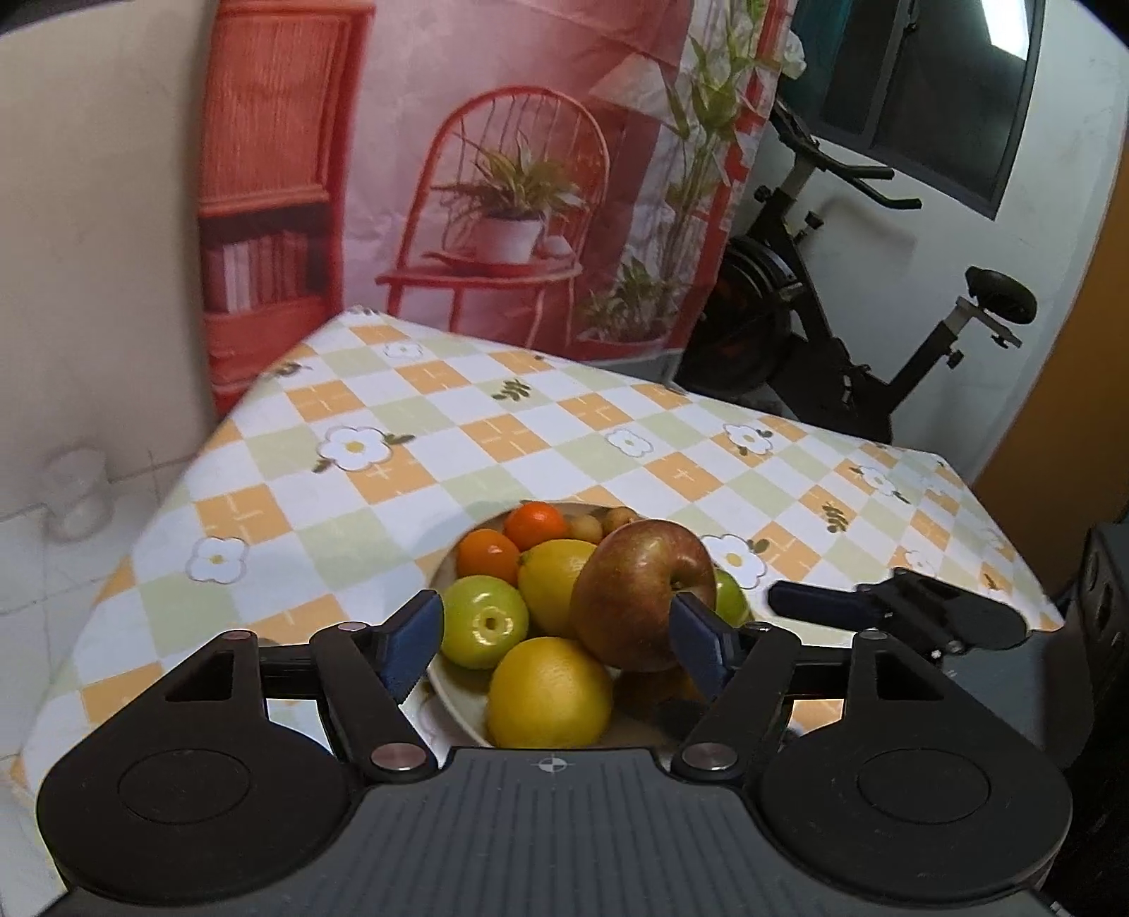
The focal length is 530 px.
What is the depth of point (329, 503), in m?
0.325
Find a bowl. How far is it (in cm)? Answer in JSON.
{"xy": [460, 689], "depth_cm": 23.8}
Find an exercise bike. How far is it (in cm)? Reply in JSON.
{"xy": [742, 345], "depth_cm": 141.8}
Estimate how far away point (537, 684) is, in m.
0.204
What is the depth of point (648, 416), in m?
0.518
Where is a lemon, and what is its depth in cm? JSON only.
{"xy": [550, 695], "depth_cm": 20.2}
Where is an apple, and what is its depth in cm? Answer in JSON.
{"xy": [633, 574], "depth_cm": 19.8}
